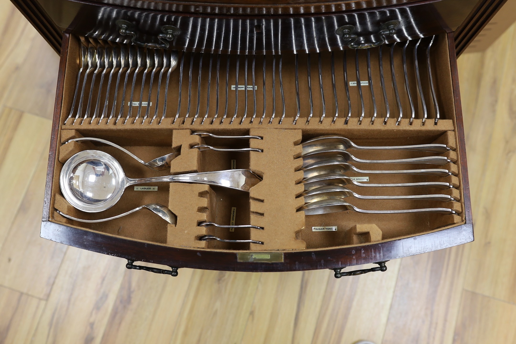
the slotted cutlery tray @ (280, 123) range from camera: 0.589 m.
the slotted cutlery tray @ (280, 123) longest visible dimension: 0.560 m.
